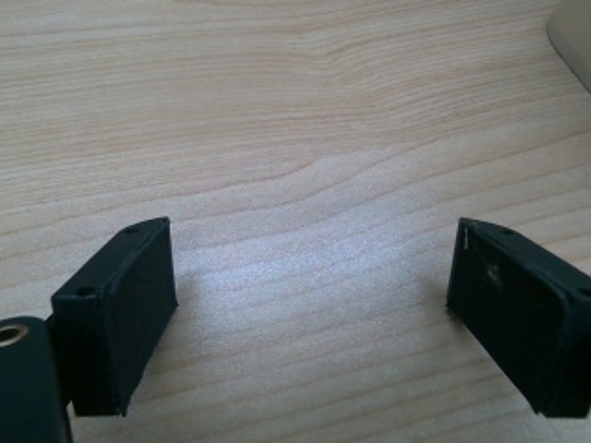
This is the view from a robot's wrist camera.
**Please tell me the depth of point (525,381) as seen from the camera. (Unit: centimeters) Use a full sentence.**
Along the camera's viewing axis, point (525,381) is 7.3cm out.

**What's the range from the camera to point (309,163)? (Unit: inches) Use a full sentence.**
The z-distance from the camera to point (309,163) is 5.0in.

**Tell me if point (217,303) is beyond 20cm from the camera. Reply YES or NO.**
NO

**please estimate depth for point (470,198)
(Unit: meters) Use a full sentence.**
The camera is separated from point (470,198) by 0.125m.

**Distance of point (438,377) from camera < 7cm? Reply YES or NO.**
NO

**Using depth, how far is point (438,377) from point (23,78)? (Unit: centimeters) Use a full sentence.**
The distance of point (438,377) from point (23,78) is about 16.5cm.

